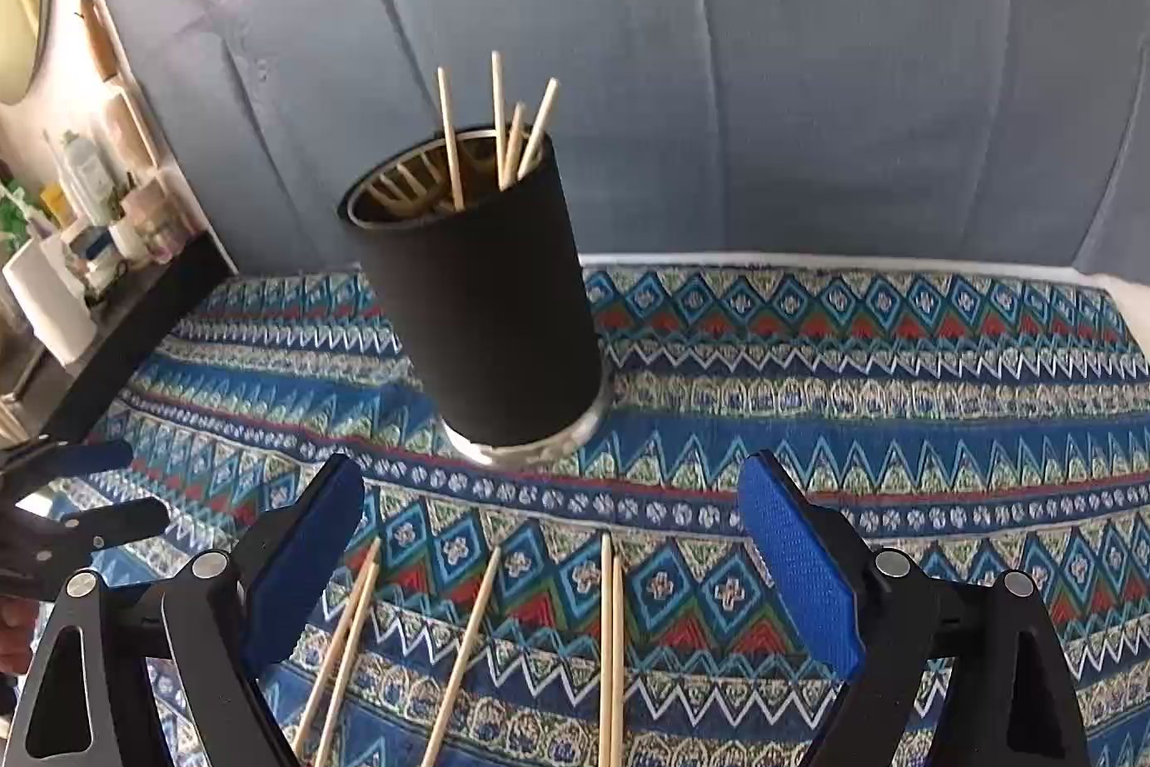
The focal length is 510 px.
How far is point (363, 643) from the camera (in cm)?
22.3
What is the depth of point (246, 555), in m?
0.069
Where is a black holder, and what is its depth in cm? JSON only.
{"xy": [486, 299], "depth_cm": 22.5}
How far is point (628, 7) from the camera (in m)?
0.269
